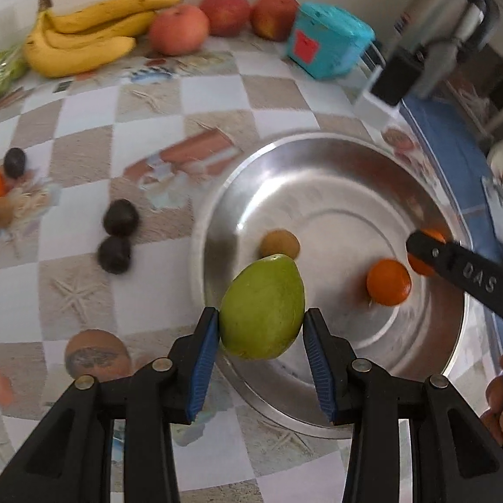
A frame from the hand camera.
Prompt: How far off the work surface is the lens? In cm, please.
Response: 18.2

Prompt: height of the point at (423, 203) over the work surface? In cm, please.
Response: 2.3

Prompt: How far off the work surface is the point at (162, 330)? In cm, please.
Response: 0.0

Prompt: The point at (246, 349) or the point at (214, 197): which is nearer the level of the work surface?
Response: point at (214, 197)

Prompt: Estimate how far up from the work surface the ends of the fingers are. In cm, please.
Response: 5.0

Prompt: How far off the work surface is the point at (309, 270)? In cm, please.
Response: 0.0

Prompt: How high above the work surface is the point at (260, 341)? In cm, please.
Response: 7.3

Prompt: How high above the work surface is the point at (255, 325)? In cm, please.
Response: 7.4

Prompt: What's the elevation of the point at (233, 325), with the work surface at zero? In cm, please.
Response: 7.0

